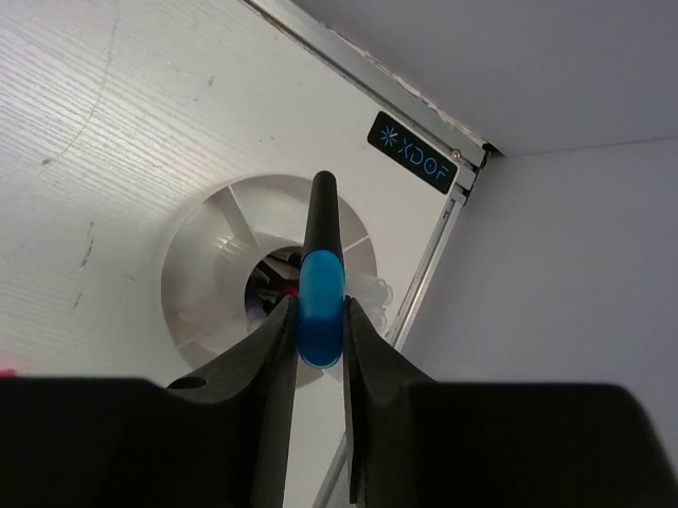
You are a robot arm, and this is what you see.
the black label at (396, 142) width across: 3.3 cm
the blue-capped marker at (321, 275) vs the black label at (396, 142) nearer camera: The blue-capped marker
